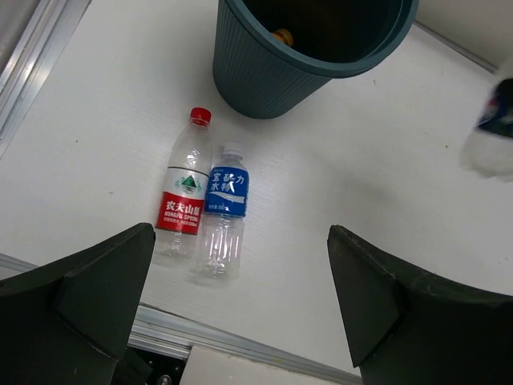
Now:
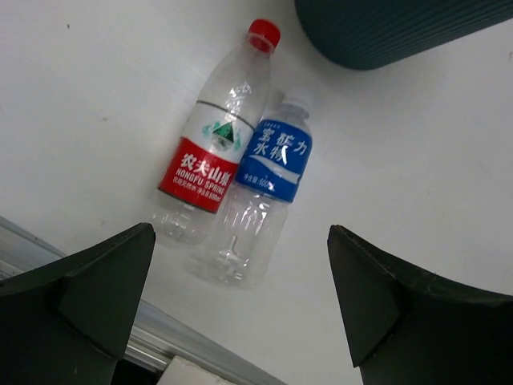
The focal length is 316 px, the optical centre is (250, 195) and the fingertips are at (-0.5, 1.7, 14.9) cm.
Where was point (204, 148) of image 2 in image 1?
[178, 195]
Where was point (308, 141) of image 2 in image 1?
[245, 174]
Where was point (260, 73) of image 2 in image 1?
[204, 139]
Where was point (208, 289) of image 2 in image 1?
[204, 291]
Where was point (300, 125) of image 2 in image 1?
[238, 165]
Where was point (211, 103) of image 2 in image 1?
[176, 166]
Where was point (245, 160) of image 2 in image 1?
[207, 196]
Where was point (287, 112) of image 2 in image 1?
[228, 159]
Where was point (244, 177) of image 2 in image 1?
[208, 207]
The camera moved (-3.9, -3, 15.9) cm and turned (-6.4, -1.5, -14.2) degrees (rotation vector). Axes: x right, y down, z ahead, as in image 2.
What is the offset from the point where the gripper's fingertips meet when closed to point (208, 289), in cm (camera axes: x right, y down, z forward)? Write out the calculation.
Match in image 1: (204, 291)
Lens distortion: small
Corrected for the turn = (204, 291) rotated by (6.4, 1.5, 14.2) degrees = (196, 241)
Shift in y = 241 - 289 = -48 px
Pixels from centre = 241 - 195 = 46 px
Depth = (focal length * move down - pixels from centre * move ahead) / shift = (316 * (-3) - 46 * 15.9) / (-48) = (-948 - 731.4) / (-48) = -1679.4 / (-48) = 35.0 cm
Right of the camera = (x - centre x) * depth / focal length = (208 - 250) * 35.0 / 316 = -4.7 cm
Down from the camera = (y - centre y) * depth / focal length = (289 - 195) * 35.0 / 316 = 10.4 cm
Offset = (right, down, depth) - fingertips = (-4.7, 10.4, 35.0) - (-0.5, 1.7, 14.9) = (-4.2, 8.7, 20.1) cm
Would the fingertips close on that exact spot? no
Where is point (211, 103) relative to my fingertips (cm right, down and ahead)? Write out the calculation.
Match in image 1: (176, 166)
Lens distortion: small
Corrected for the turn = (176, 166) rotated by (6.4, 1.5, 14.2) degrees = (197, 114)
Shift in x = 197 - 211 = -14 px
Pixels from centre = 197 - 250 = -53 px
Depth = (focal length * move right - pixels from centre * move ahead) / shift = (316 * (-3.9) - (-53) * 15.9) / (-14) = (-1232.4 - (-842.7)) / (-14) = -389.7 / (-14) = 27.8 cm
Right of the camera = (x - centre x) * depth / focal length = (211 - 250) * 27.8 / 316 = -3.4 cm
Down from the camera = (y - centre y) * depth / focal length = (103 - 195) * 27.8 / 316 = -8.1 cm
Offset = (right, down, depth) - fingertips = (-3.4, -8.1, 27.8) - (-0.5, 1.7, 14.9) = (-2.9, -9.8, 12.9) cm
Would the fingertips close on that exact spot? no
